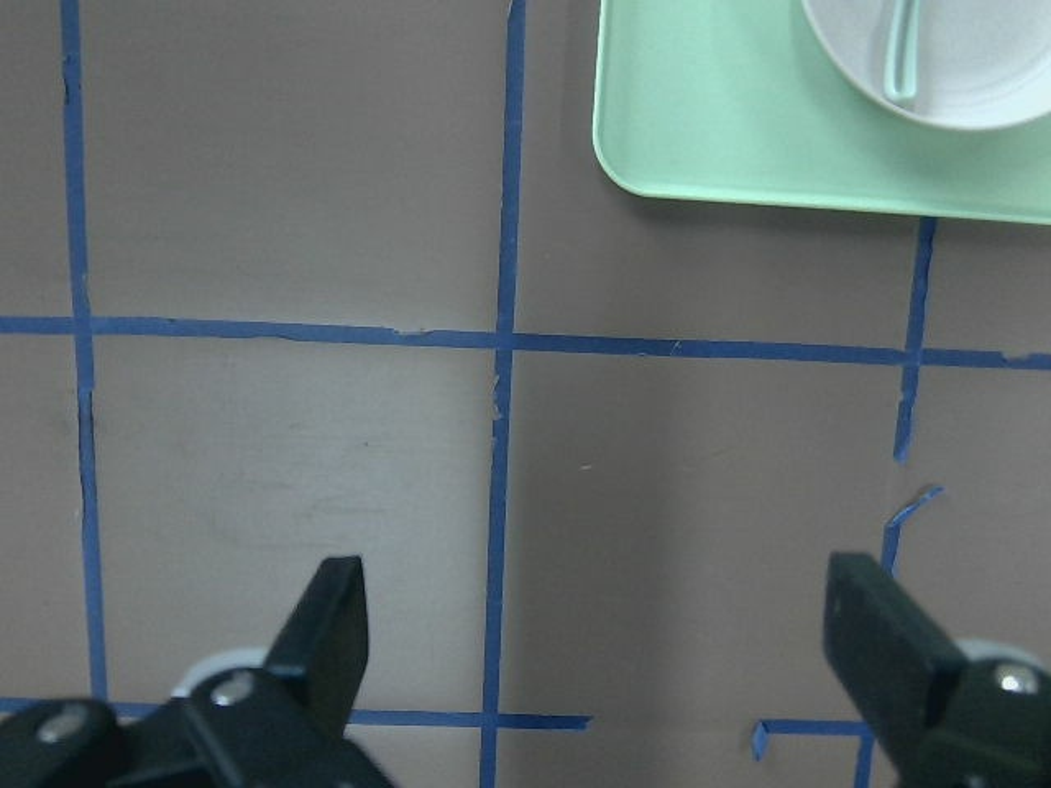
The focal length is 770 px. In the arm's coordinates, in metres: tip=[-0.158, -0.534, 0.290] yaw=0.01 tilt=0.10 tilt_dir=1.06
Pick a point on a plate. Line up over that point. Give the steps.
Plate: pixel (982, 50)
Spot straight below the gripper: (545, 397)
Gap right in the image ≈ 0.246 m
Gap up in the image ≈ 0.192 m
Image right, in the arm's axes = (cos(yaw), sin(yaw)) = (cos(0.01), sin(0.01)) = (1.000, 0.010)
Image up, in the arm's axes = (-sin(yaw), cos(yaw)) = (-0.010, 1.000)
Move = gap right × image right + gap up × image up = 0.246 × (1.000, 0.010) + 0.192 × (-0.010, 1.000) = (0.244, 0.194) m
Target = tip + move = (-0.158, -0.534) + (0.244, 0.194) = (0.086, -0.340) m
Length of the move = √(0.244² + 0.194²) = 0.312 m
Lined up to begin with (within 0.02 m)? 0.312 ≥ 0.02, so no
